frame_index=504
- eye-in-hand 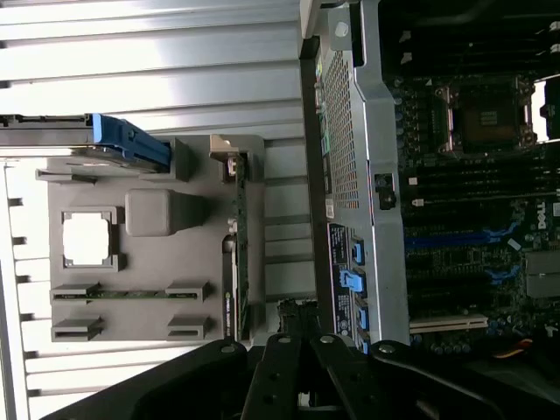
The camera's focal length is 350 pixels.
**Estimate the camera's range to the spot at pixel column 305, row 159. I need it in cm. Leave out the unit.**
35.3

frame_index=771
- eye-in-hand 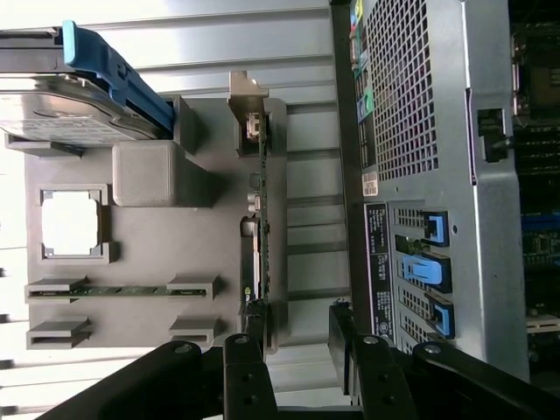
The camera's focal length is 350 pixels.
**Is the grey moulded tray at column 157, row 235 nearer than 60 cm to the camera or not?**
Yes

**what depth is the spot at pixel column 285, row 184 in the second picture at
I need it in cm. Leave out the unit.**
28.9

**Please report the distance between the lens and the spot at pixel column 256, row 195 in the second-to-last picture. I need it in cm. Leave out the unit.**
34.9

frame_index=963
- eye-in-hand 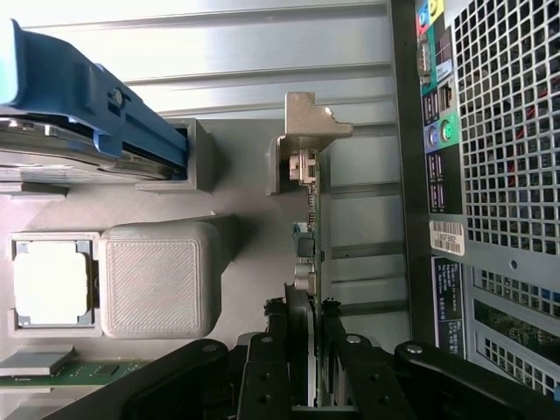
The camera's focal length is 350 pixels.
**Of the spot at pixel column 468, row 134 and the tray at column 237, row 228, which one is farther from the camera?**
tray at column 237, row 228

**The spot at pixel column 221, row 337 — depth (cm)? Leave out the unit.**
22.6

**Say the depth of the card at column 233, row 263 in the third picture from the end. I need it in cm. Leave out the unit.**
27.4

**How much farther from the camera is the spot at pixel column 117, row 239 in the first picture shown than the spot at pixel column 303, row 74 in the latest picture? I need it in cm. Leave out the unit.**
11.8

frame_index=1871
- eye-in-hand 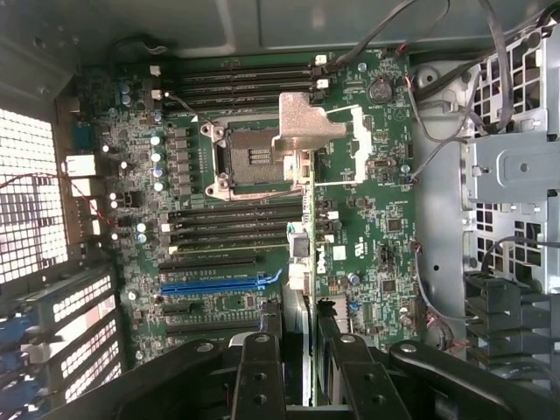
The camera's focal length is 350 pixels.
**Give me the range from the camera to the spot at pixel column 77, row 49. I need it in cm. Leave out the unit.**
26.7

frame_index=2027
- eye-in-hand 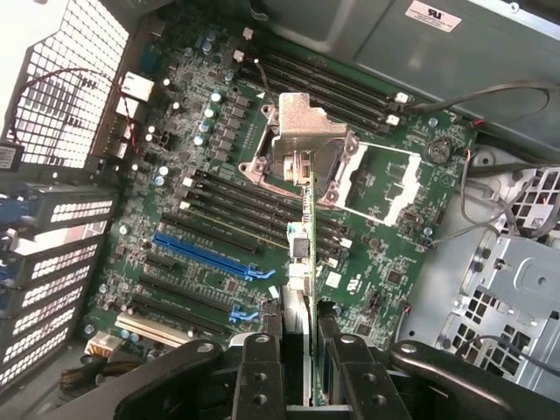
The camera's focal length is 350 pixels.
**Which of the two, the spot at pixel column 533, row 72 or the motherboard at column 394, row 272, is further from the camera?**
motherboard at column 394, row 272

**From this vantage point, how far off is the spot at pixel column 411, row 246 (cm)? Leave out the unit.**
32.3

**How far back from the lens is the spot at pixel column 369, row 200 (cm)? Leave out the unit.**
31.9

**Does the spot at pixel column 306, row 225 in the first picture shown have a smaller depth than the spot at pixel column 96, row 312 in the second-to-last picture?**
No

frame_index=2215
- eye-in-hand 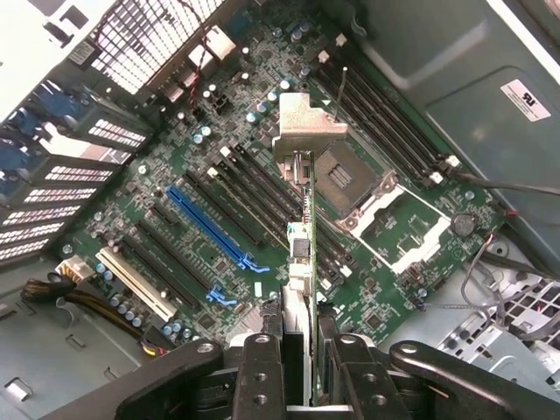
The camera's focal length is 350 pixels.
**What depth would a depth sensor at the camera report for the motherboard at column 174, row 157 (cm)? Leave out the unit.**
30.8

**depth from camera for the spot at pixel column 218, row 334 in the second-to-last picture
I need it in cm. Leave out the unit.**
32.1

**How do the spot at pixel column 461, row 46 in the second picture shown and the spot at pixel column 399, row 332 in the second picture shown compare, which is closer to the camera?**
spot at pixel column 461, row 46 in the second picture shown

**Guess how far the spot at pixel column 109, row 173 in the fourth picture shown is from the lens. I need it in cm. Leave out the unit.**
31.2

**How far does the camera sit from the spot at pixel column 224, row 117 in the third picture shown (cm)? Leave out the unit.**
22.8

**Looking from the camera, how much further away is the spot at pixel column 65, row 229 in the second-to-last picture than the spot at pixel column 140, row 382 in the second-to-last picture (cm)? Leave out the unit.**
16.1

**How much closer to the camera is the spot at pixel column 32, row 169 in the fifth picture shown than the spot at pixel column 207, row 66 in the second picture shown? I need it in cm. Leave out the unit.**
7.6

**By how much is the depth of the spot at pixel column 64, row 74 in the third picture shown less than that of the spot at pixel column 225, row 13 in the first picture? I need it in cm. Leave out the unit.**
27.5

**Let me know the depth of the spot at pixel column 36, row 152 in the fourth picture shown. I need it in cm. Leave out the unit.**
25.4

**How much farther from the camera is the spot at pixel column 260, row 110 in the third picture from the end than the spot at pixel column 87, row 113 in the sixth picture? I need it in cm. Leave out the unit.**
11.2

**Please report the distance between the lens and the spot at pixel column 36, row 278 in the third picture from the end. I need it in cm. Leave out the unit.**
24.3

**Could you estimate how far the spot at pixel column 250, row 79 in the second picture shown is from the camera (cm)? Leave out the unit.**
16.6

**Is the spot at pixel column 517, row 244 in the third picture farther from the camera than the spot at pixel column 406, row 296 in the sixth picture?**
No

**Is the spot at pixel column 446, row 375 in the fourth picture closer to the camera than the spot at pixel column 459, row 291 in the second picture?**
Yes

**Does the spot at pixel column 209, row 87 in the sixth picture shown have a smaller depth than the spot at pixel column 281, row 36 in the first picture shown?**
Yes

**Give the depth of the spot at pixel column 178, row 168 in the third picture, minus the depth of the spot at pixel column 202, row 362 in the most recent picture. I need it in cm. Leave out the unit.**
8.4

